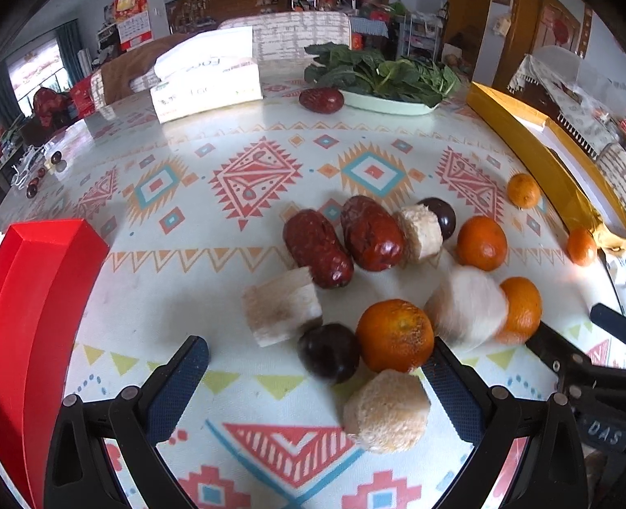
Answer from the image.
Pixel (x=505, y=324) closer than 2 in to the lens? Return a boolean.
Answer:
false
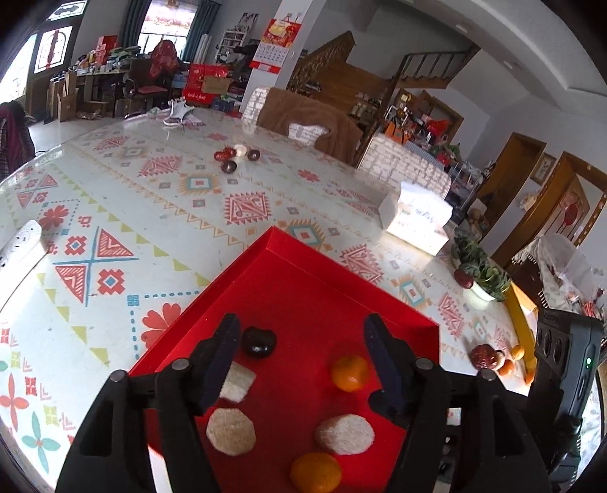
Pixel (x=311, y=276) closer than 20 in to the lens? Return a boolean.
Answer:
true
